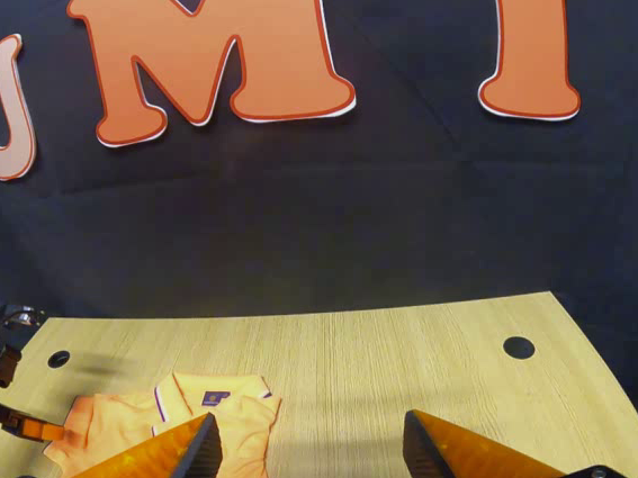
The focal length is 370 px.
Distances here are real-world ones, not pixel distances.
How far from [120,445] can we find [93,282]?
1.288 ft

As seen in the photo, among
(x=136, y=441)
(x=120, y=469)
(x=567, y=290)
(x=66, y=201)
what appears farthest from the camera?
(x=567, y=290)

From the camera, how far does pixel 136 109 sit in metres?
0.433

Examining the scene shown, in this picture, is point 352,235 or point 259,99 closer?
point 259,99

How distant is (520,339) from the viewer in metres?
0.517

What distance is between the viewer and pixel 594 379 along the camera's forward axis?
0.391 metres

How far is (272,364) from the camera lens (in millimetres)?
541

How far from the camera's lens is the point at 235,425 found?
416mm

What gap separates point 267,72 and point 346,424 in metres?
0.520

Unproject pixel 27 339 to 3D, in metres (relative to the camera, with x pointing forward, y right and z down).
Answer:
(0.638, -0.710, 0.258)

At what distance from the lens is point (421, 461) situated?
0.107 meters

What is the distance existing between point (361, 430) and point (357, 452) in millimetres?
39

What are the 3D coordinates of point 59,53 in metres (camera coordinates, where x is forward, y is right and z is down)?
(0.365, -0.377, -0.332)

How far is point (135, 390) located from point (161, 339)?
0.147 metres

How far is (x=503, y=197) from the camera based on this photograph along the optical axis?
493 millimetres

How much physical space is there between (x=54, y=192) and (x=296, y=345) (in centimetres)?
52.6

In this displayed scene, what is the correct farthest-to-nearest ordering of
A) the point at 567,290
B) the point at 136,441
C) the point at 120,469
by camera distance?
the point at 567,290, the point at 136,441, the point at 120,469

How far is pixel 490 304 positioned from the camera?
618 millimetres

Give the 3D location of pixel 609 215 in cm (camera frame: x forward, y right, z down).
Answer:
(48.4, 51.0, -6.3)

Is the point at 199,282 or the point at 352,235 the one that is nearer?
the point at 352,235

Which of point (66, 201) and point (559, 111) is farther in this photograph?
point (66, 201)

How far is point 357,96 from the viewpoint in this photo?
422 mm

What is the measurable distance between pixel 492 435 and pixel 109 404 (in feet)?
1.822
